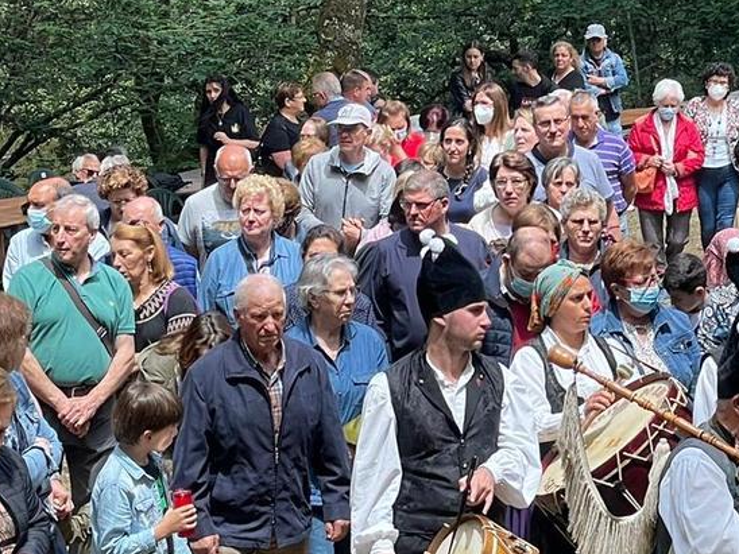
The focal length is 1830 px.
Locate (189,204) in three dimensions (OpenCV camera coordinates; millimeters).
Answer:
(-1014, -410, 10283)

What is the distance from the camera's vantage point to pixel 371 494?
5.95m

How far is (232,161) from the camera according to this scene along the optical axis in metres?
9.94

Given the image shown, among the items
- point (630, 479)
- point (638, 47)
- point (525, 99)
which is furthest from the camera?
point (638, 47)

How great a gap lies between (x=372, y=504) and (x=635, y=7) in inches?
881

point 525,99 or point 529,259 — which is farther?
point 525,99

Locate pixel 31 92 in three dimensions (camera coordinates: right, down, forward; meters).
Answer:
(-4.04, -2.21, 21.79)

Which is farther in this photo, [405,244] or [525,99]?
[525,99]

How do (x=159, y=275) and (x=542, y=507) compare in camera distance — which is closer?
(x=542, y=507)

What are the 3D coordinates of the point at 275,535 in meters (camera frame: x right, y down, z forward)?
(-0.35, 0.97, 6.81)

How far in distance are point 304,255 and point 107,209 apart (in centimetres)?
227

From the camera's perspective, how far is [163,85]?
73.8 feet

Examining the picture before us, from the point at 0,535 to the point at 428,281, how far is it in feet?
5.21

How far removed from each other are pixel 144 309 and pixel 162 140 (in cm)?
1498

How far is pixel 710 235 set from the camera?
575 inches

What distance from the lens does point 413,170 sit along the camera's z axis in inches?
368

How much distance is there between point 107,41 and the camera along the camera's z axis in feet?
71.5

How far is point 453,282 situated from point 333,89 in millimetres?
10241

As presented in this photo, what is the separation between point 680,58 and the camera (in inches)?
1108

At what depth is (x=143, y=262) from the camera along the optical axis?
8.44 meters

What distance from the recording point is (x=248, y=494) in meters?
6.75

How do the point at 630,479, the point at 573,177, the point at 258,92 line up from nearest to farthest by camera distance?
the point at 630,479
the point at 573,177
the point at 258,92

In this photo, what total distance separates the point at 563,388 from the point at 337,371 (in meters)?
1.16
